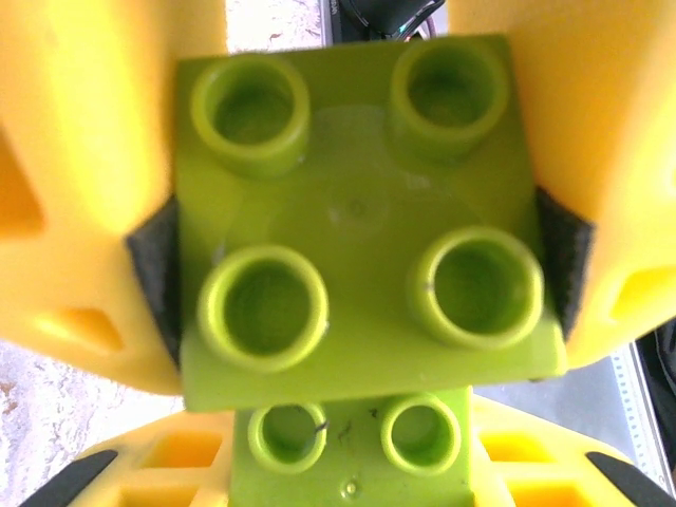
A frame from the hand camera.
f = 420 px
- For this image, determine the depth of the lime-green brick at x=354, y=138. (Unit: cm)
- 4.0cm from the camera.
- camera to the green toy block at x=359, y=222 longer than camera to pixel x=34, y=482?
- No
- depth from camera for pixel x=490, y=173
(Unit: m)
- Maybe 0.041m.
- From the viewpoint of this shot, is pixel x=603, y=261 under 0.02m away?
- No
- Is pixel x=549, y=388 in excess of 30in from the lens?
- No
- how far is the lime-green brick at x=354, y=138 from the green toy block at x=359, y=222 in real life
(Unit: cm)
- I'd say 0.8cm.
